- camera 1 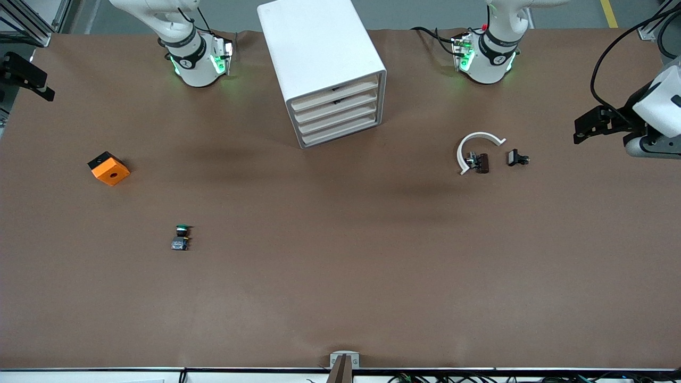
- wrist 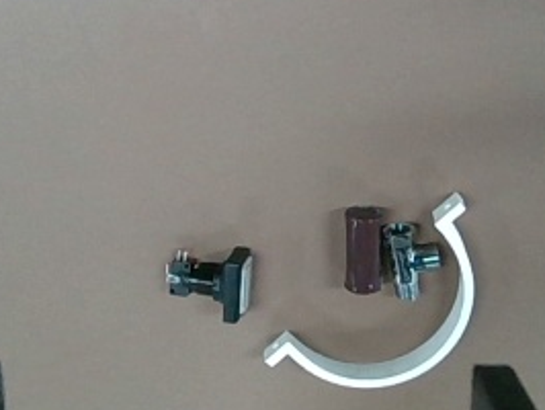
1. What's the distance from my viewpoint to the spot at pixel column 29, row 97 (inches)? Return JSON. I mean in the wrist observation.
{"answer_in": 23.5}
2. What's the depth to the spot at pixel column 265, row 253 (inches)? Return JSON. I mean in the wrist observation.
{"answer_in": 24.8}
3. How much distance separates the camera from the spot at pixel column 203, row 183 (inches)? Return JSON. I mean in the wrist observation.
{"answer_in": 24.2}
